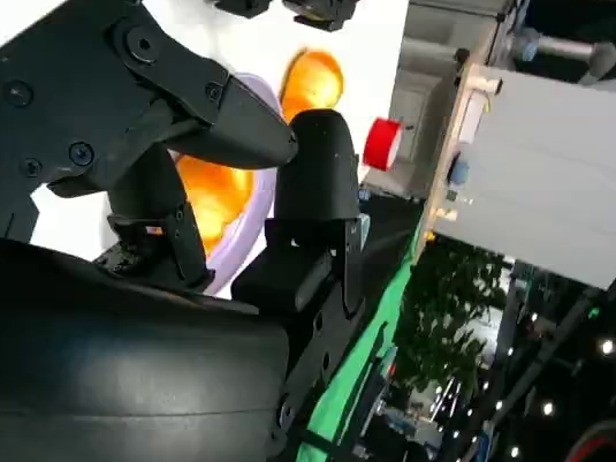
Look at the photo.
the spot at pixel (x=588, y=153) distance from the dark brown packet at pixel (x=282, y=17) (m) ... not in the image
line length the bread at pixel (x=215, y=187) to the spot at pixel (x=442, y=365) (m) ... 4.38
